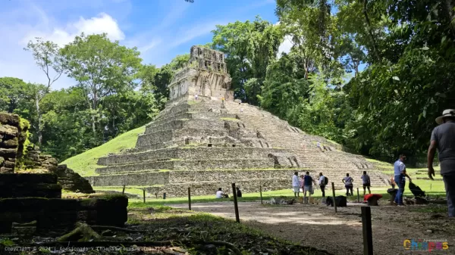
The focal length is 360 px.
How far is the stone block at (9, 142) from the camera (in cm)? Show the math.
Opposite edges: (0, 145), (18, 142)
Real size ≈ 40.5 cm
Size in pixels = sqrt((18 - 0)^2 + (145 - 142)^2) = 18 px
Distance from the camera = focal length * real size / size in pixels = 360 * 40.5 / 18 = 810.0 cm
